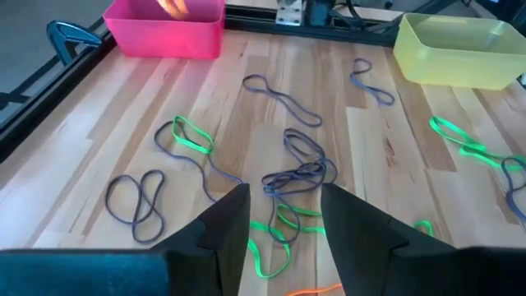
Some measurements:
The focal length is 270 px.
Is a rightward sweep from the image centre the one that risks meeting the yellow basket seen at [455, 52]?
Options: no | yes
yes
What sign is the pink basket seen at [150, 35]'s horizontal offset from centre if rightward counts as positive, negative or positive?
Options: positive | negative
negative
